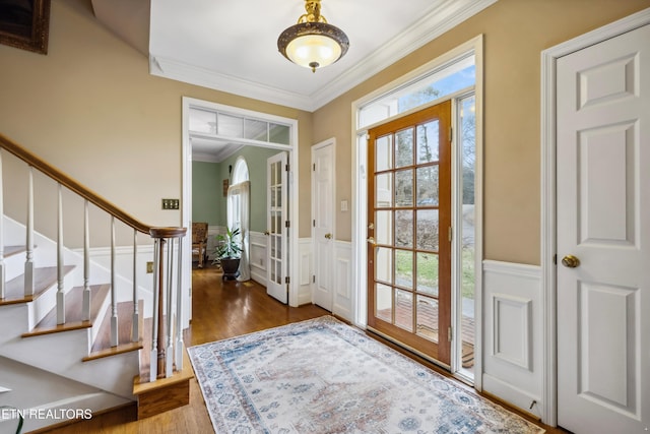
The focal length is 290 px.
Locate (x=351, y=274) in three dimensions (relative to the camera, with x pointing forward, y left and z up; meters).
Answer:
(3.11, -0.29, -0.61)

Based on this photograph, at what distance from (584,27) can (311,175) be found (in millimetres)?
2814

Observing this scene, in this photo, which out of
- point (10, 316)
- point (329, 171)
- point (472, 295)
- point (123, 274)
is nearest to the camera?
point (10, 316)

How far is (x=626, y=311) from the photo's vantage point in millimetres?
1385

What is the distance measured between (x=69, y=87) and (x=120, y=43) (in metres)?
0.62

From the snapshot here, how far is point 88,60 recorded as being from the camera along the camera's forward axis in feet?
8.55

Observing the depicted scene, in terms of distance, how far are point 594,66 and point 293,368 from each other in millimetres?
2563

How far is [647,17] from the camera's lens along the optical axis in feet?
4.30

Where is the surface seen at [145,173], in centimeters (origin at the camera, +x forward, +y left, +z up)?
(286, 175, 43)

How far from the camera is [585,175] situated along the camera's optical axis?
1504 millimetres

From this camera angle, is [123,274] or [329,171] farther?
[329,171]

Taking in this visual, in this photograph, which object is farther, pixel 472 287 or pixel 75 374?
pixel 472 287

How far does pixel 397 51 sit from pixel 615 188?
6.19 ft

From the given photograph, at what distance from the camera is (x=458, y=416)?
1.67 m

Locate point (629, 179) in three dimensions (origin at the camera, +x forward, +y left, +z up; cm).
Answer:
(138, -143, 18)

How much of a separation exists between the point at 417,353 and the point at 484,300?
791mm

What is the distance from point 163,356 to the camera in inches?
72.5

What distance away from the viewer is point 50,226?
2.46 metres

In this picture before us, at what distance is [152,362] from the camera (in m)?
1.73

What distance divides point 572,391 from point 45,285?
3087 mm

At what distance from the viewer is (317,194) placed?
3.73 m

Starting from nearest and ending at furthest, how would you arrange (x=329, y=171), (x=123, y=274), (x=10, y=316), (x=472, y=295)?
1. (x=10, y=316)
2. (x=472, y=295)
3. (x=123, y=274)
4. (x=329, y=171)

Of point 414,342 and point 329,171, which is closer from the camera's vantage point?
point 414,342
